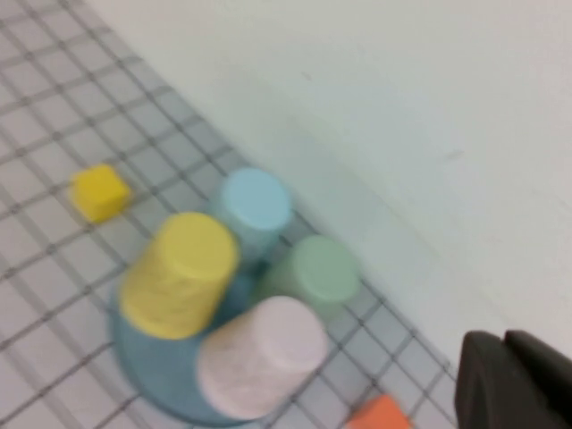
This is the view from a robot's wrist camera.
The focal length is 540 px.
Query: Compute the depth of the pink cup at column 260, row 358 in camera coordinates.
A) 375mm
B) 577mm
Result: A)
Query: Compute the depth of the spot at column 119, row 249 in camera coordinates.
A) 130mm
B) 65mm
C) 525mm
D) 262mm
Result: C)
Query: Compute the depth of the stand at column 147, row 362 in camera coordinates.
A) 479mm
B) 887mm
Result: A)
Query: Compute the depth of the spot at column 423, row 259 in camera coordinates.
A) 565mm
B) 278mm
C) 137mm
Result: A)
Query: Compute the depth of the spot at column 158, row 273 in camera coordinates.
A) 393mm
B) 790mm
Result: A)
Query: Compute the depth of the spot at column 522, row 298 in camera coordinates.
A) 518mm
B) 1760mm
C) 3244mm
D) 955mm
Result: A)
